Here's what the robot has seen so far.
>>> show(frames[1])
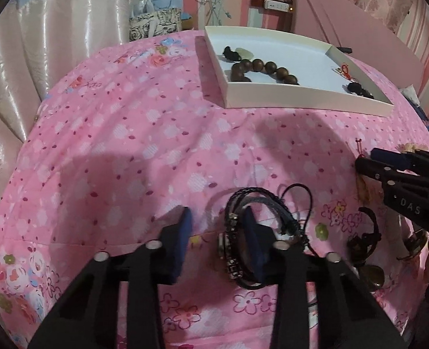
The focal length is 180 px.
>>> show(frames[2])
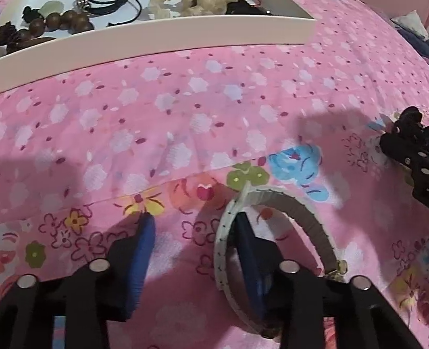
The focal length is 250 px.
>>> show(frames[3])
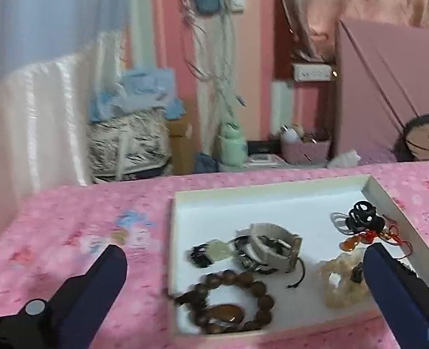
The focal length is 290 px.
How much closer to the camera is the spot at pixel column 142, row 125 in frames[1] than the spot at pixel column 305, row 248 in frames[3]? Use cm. 20.4
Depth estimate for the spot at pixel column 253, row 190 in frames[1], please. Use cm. 13.2
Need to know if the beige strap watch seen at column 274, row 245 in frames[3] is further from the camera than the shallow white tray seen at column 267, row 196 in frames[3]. Nope
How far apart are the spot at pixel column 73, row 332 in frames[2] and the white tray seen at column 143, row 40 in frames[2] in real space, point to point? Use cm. 19.3
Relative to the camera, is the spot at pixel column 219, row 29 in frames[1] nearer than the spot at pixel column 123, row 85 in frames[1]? Nope
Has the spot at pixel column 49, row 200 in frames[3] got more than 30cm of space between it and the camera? Yep
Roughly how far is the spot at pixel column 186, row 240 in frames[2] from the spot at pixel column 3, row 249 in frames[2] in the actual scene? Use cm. 10.6
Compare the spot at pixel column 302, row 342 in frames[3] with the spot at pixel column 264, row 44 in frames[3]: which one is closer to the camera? spot at pixel column 302, row 342 in frames[3]
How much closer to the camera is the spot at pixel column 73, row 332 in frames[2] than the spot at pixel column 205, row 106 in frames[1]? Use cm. 13.4
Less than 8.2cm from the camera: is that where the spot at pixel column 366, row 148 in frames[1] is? Nope
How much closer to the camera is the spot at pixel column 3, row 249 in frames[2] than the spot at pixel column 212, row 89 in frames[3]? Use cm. 98.0
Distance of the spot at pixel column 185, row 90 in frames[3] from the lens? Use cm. 107.9
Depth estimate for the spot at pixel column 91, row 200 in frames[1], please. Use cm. 12.3
